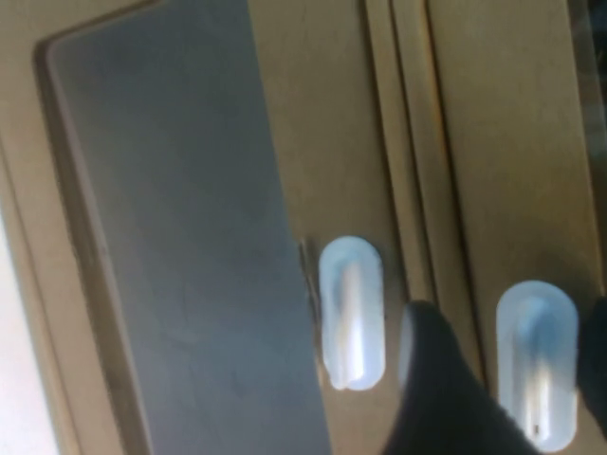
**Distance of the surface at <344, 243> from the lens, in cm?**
13 cm

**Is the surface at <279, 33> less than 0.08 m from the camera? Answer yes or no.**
no

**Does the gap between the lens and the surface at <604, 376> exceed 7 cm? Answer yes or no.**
yes

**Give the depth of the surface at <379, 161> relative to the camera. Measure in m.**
0.12 m

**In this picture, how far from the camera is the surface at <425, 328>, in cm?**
10 cm

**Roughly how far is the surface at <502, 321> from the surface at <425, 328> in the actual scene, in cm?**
2 cm

